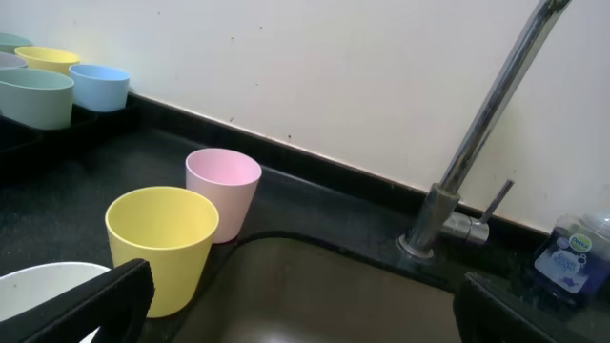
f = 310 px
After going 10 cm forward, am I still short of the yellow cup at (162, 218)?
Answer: yes
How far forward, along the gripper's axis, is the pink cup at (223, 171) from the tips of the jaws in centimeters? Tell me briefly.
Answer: Something like 24.5 cm.
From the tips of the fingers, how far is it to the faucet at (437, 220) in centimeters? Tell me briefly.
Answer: About 36.2 cm straight-line.
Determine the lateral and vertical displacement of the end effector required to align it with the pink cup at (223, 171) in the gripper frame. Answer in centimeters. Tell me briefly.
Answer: You'd move 9.7 cm left and 9.0 cm down.
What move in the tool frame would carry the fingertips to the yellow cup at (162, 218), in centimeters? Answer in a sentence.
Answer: The gripper should go 12.7 cm left, 8.7 cm down and 15.0 cm forward.
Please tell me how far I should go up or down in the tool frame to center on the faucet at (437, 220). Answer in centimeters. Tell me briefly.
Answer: It's 17.3 cm down in the gripper's frame.
